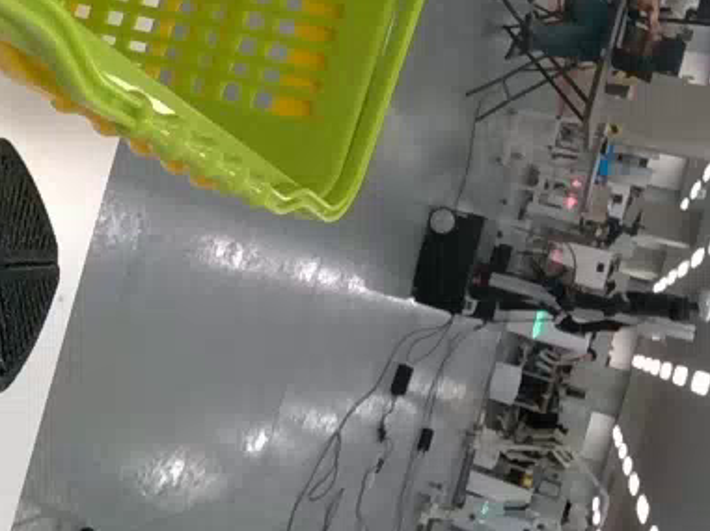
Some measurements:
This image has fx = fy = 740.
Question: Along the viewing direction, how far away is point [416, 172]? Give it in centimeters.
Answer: 390.6 centimeters.

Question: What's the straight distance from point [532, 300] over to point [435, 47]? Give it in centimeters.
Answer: 158.7 centimeters.

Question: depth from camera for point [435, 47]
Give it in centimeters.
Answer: 363.7 centimeters.

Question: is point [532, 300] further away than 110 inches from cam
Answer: Yes.

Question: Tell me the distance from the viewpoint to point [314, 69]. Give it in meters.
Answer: 0.340 meters.

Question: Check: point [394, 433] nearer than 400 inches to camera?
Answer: Yes.

